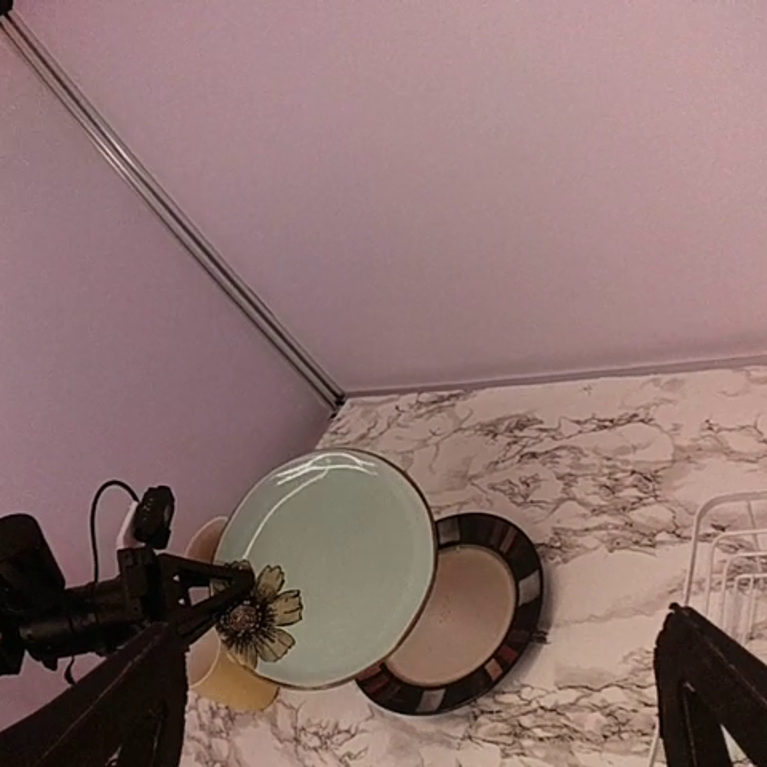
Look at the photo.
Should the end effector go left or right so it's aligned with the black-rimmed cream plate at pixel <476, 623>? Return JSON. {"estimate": "right"}
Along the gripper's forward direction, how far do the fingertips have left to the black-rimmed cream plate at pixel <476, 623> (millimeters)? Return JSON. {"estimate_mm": 277}
